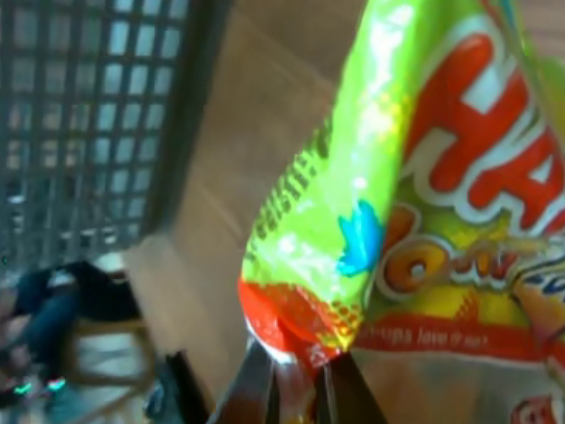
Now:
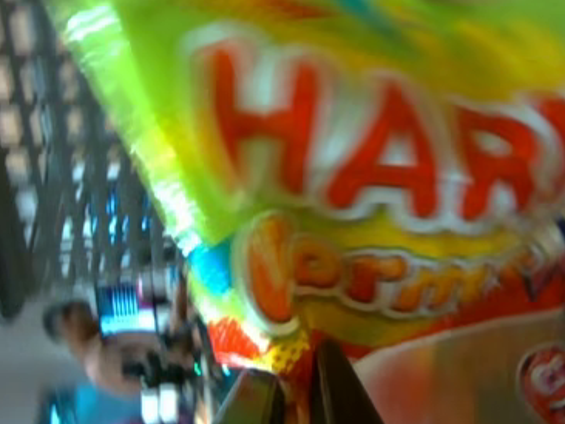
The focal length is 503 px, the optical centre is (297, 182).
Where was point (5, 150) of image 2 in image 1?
out of view
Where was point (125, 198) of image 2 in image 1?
[28, 190]
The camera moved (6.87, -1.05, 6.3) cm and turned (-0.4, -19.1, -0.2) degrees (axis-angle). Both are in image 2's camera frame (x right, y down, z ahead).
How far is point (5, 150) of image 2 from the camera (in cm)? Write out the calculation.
In image 1: out of view, so can't triangulate
Depth ≈ 36.9 cm
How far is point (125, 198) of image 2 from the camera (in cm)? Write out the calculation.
In image 1: (28, 190)
Lens distortion: small
Corrected for the turn = (28, 190) rotated by (0.4, 19.1, 0.2) degrees = (217, 185)
Parallax in x = 217 − 125 = 92 px
Pixels from centre = 217 − 297 = -80 px
Depth = (focal length × move right − pixels from centre × move ahead) / parallax = (503 × 6.87 − (-80) × 6.3) / 92 = (3455.61 − (-504)) / 92 = 3959.61 / 92 = 43.0 cm
